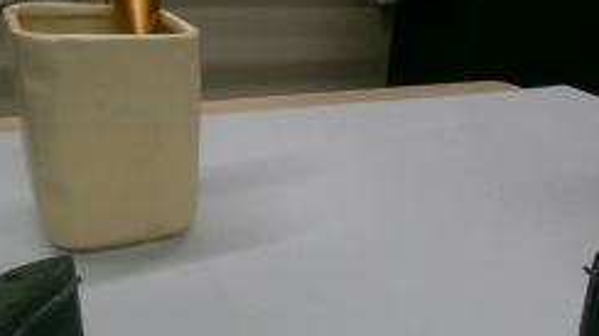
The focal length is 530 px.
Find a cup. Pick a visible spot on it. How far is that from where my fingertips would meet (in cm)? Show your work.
Where the fingertips would meet: pixel (323, 275), depth: about 11.4 cm
Cup: pixel (106, 82), depth: about 23.2 cm
Ahead = object depth - fingertip depth = 23.2 - 11.4 = 11.8 cm
Right of the fingertips: about -8.4 cm
Down from the fingertips: about -7.7 cm
Straight-line distance = sqrt(ahead^2 + right^2 + down^2) = sqrt(11.8^2 + (-8.4)^2 + (-7.7)^2) = 16.4 cm
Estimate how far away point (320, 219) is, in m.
0.332
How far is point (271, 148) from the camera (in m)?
0.425
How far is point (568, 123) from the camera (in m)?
0.545
